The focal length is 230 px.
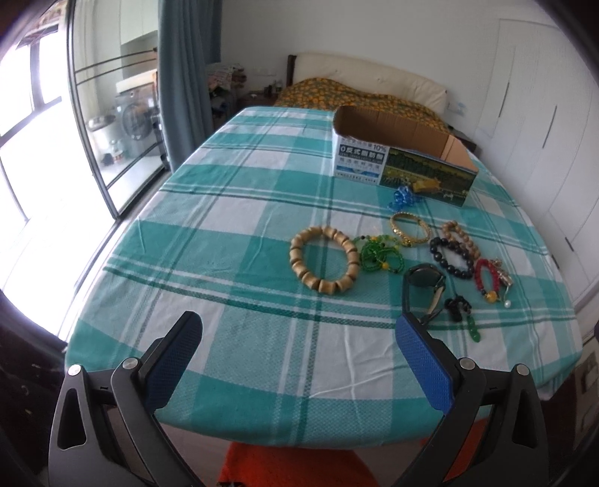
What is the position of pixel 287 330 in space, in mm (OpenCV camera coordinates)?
(-9, 77, 207)

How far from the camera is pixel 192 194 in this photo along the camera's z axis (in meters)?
0.340

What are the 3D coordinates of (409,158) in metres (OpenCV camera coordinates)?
(0.185, -0.149, 0.332)

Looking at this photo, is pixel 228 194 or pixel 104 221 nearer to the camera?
pixel 228 194

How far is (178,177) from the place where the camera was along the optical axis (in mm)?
374

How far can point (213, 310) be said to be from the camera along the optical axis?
214mm

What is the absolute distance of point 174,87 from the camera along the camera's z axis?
121.7 centimetres

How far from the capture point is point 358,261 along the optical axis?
0.819 feet

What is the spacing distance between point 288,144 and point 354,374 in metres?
0.464

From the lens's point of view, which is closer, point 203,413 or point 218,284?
point 203,413

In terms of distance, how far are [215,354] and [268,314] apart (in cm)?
6.5

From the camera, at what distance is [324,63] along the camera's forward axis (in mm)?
1742

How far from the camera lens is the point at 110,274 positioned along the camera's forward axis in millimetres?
224

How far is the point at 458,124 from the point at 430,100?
59.2 centimetres

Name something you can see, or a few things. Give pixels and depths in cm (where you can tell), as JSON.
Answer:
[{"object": "chunky wooden bracelet", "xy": [324, 260]}, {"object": "teal checked cloth", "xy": [243, 210], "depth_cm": 31.9}, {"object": "red bead bracelet", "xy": [487, 279]}, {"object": "black watch", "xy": [426, 282], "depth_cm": 23.5}, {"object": "gold bracelet", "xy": [410, 229]}, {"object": "dark bead bracelet", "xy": [451, 257]}]

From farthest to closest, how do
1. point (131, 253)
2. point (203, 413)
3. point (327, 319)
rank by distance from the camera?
point (131, 253)
point (327, 319)
point (203, 413)

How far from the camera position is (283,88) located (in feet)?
6.916

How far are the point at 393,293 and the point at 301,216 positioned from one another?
0.158 m
